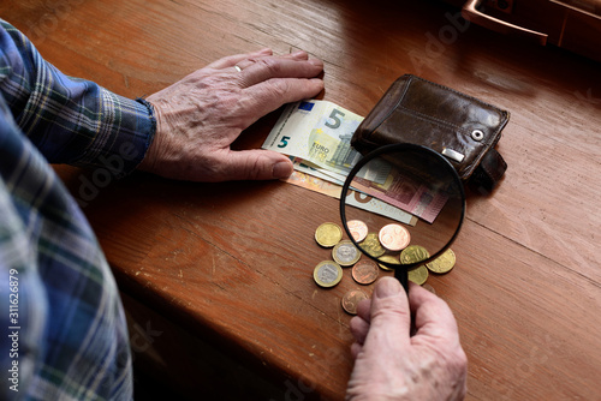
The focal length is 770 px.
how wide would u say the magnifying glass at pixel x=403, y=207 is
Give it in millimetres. 91 mm
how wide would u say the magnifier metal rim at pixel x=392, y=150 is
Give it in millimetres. 90 mm
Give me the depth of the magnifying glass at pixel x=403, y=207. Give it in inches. 23 in
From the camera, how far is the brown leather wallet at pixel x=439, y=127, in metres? 0.59 m
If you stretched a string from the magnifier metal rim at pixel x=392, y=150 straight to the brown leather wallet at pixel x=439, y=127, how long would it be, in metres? 0.05 m
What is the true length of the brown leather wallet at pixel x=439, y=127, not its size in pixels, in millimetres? 110 mm
